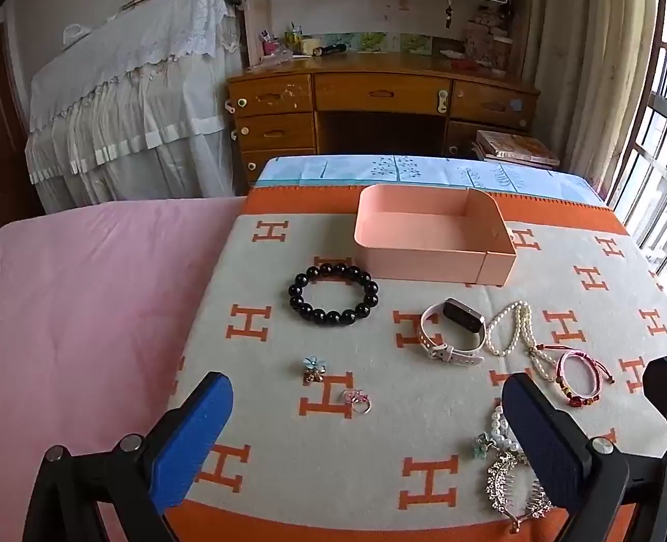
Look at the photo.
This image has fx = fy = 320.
Prompt: Estimate the camera's range to pixel 513,387.
Response: I'd estimate 0.093 metres.

Prompt: In this photo, does pixel 520,117 lie less than 1.4 metres from the point the shot was taken from?
Response: Yes.

Prompt: When you look at this picture and think about how far things are from the camera, which would you say is nearer, pixel 146,55 or pixel 330,244?
Response: Pixel 330,244 is in front.

Prompt: Judge whether pixel 408,503 lies more than 0.08 metres away from the camera.
Response: Yes.

